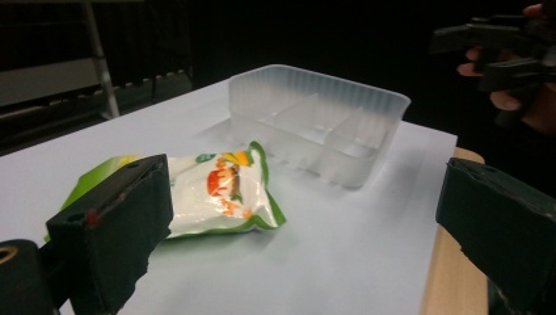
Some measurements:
how far away is the surface at <363, 171> from the camera in this shot
Report lengths in mm. Number only.
339
is the camera less than 30 mm away from the surface at <479, 223>
Yes or no?
no
Going by depth from the camera, is the surface at <480, 255> the nearer one relative to the surface at <232, 40>? Yes or no?
yes
the surface at <300, 215> further than 400 mm from cam
Yes or no?
no
